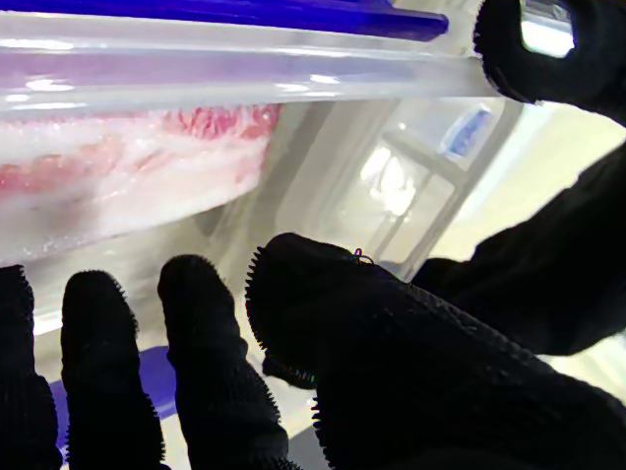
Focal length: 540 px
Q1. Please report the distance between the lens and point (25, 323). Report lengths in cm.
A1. Maybe 9.8 centimeters.

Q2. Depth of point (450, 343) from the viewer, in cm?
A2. I'd say 6.8 centimeters.

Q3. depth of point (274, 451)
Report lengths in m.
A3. Somewhere near 0.106 meters.

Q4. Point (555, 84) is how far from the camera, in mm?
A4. Roughly 128 millimeters.

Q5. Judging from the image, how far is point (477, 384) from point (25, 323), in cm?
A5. About 8.2 centimeters, straight-line.

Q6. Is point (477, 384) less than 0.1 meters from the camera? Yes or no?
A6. Yes.

